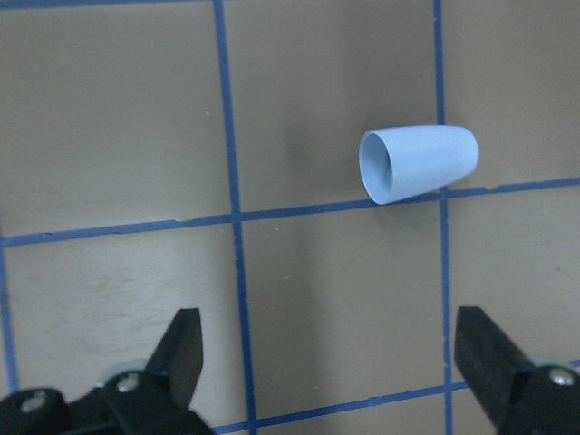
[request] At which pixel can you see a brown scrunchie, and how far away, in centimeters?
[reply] There isn't a brown scrunchie in this view.
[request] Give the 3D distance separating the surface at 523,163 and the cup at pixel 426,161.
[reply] 17.4 cm
